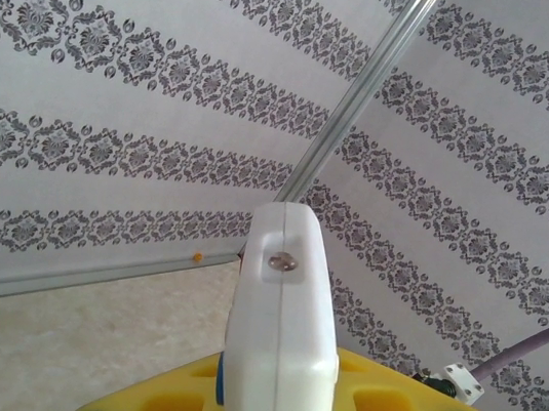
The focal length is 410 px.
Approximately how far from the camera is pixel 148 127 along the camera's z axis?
55.5 centimetres

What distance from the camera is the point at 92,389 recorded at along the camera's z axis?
47.2cm

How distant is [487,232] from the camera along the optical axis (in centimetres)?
68.9

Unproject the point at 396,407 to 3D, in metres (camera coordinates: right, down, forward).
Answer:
(0.020, 0.034, 0.065)

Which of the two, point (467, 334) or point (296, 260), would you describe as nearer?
point (296, 260)

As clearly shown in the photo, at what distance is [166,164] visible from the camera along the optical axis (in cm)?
62.1

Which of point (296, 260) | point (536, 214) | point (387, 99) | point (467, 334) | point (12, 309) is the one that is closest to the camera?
point (296, 260)

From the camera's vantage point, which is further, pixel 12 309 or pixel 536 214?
pixel 536 214

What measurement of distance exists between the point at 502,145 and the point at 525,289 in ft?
0.797

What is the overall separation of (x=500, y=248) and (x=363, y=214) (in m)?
0.252

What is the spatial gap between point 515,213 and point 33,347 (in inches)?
28.96

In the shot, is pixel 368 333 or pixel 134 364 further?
pixel 368 333

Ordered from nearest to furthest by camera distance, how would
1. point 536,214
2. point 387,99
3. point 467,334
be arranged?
1. point 536,214
2. point 467,334
3. point 387,99

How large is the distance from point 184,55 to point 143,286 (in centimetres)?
37.2

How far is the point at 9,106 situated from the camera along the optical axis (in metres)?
0.416

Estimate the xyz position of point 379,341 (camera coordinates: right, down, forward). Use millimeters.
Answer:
(209, 273, 796)

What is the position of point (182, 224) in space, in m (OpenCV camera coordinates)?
(-0.171, 0.037, 0.747)

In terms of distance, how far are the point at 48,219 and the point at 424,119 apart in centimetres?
64.5

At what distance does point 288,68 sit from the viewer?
0.662 metres

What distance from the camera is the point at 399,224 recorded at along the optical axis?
0.778m

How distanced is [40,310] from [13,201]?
0.148 meters

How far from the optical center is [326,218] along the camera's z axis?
0.869m

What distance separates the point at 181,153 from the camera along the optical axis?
0.627 metres
